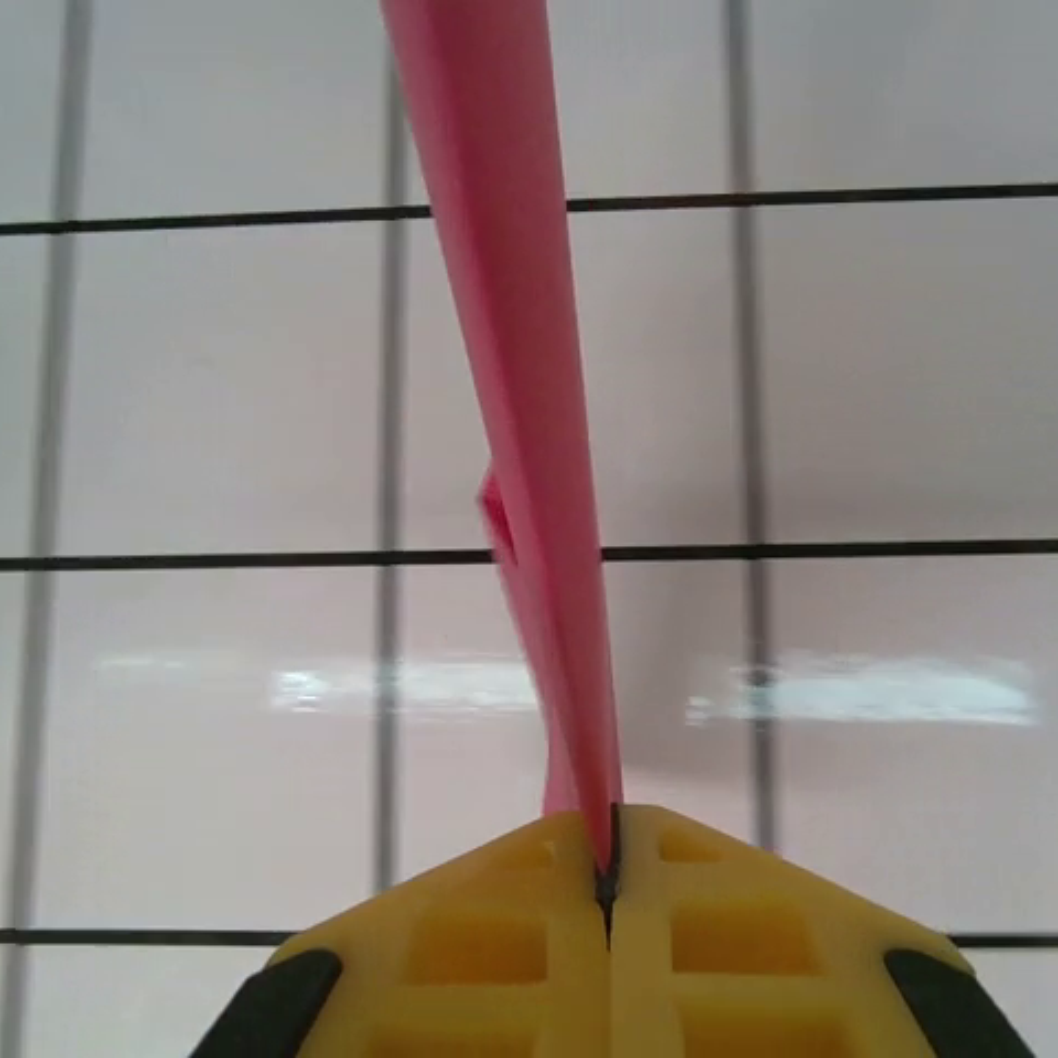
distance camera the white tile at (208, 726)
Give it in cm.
23.6
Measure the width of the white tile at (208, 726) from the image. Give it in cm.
9.1
